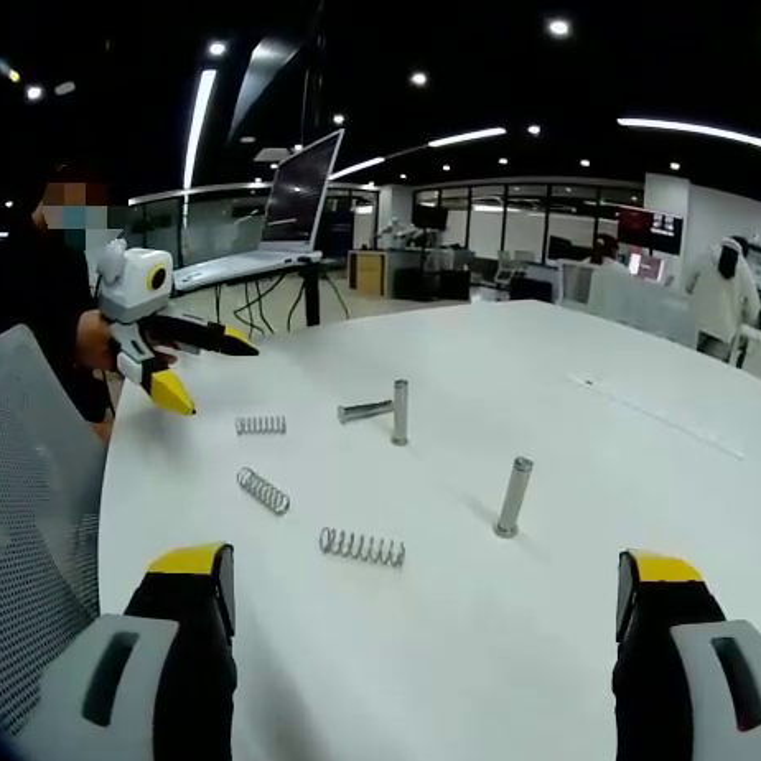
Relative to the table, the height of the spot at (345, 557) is 0.0 centimetres.
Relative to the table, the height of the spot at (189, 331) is 9.2 centimetres.
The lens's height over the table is 17.2 centimetres.
